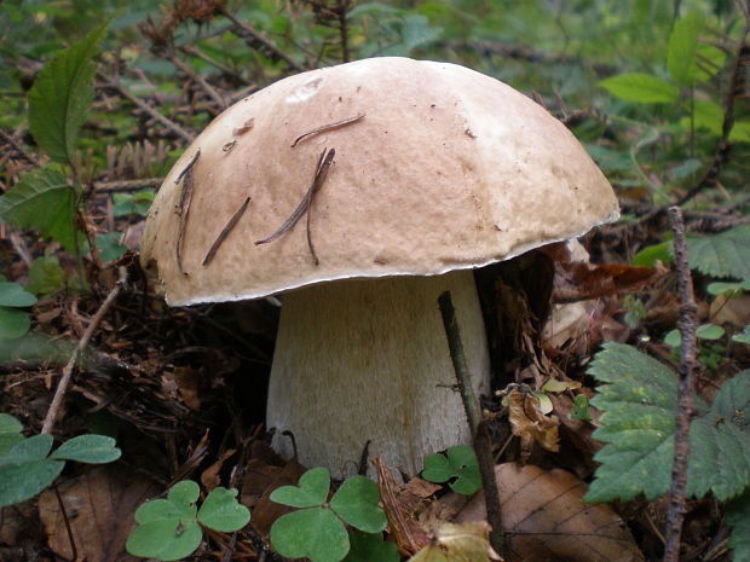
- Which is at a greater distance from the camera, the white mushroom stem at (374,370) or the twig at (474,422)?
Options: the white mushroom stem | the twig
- the white mushroom stem
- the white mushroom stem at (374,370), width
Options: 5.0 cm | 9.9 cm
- 5.0 cm
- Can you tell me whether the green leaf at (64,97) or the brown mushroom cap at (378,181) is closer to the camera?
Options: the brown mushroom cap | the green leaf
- the brown mushroom cap
